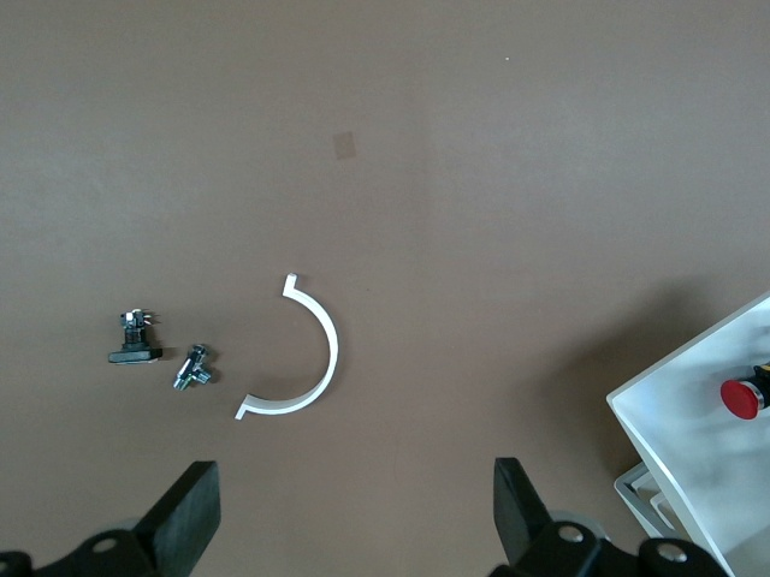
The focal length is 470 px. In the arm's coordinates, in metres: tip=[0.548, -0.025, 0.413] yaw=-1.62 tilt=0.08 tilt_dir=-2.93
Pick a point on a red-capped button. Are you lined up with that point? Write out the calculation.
Red-capped button: at (739, 397)
Spot straight below the gripper: (373, 289)
Offset right in the image ~ 0.348 m
Offset up in the image ~ -0.087 m
Image right, in the arm's axes = (cos(yaw), sin(yaw)) = (cos(-1.62), sin(-1.62)) = (-0.049, -0.999)
Image up, in the arm's axes = (-sin(yaw), cos(yaw)) = (0.999, -0.049)
Move = offset right * image right + offset up * image up = 0.348 * (-0.049, -0.999) + (-0.087) * (0.999, -0.049) = (-0.104, -0.343) m
Target = tip + move = (0.548, -0.025) + (-0.104, -0.343) = (0.444, -0.368) m
Distance to move = sqrt((-0.104)**2 + (-0.343)**2) = 0.358 m
Lined up (within 0.02 m)? 0.358 >= 0.02, so no
